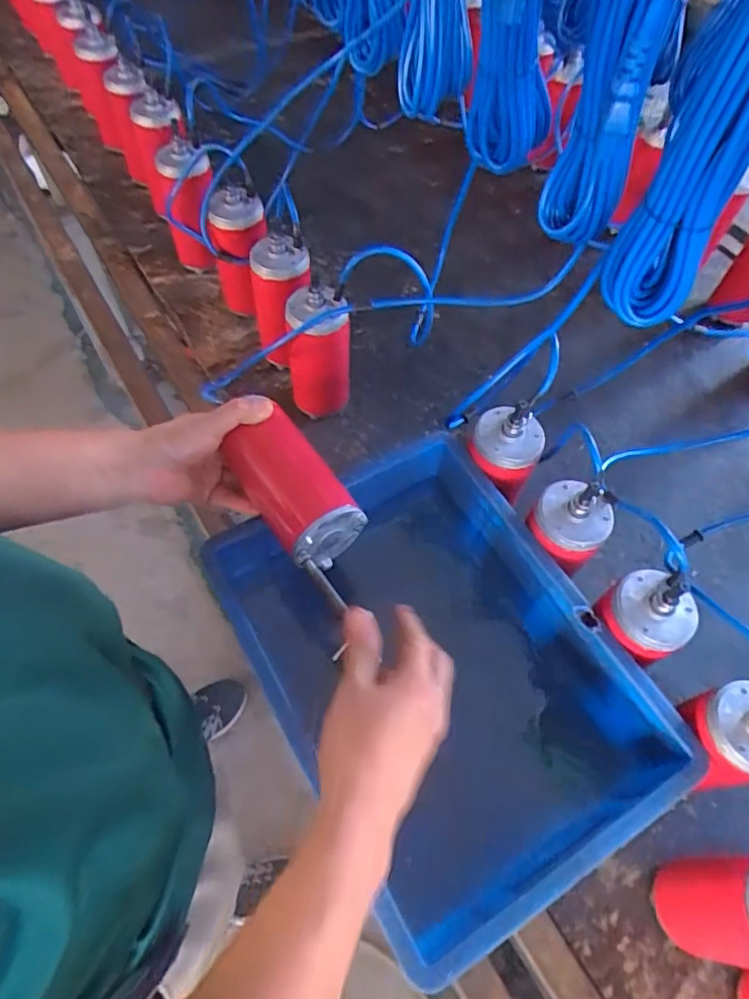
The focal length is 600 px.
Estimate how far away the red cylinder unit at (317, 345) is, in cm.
78.1
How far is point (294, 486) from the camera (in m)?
0.521
